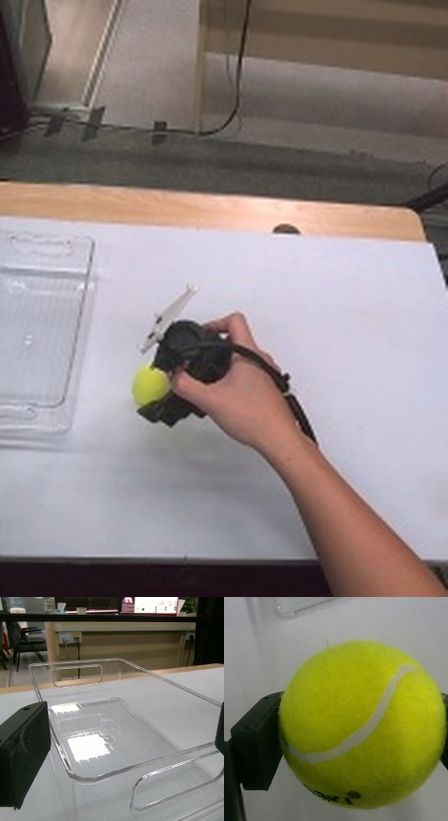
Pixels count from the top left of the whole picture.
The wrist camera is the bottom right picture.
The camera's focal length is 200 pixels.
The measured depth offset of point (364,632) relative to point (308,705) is 9 centimeters.
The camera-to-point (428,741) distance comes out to 7 centimeters.
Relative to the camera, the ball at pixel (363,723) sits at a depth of 7 centimeters.
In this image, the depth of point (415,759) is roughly 7 centimeters.
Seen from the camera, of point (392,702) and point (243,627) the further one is point (243,627).
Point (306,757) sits 7 centimeters from the camera.
